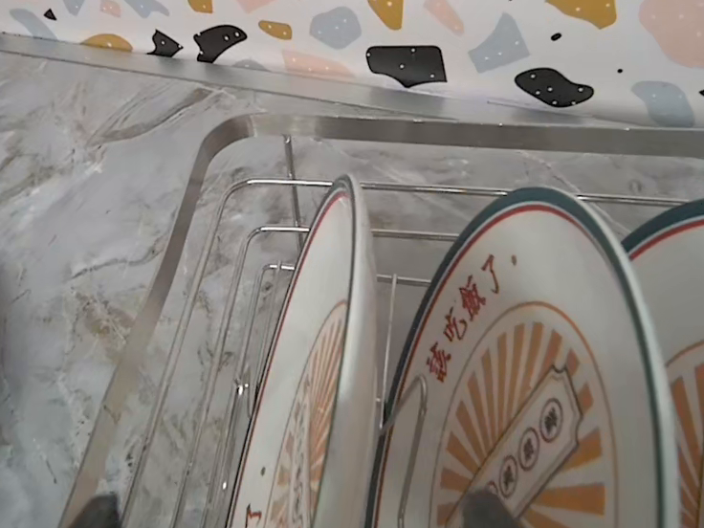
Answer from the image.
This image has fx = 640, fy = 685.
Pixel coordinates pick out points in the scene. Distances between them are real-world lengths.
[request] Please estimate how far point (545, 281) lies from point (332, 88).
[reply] 28.9cm.
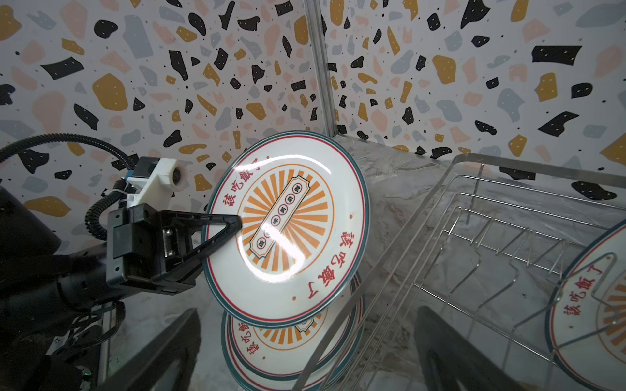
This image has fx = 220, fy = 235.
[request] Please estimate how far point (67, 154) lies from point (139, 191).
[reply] 37.6cm.
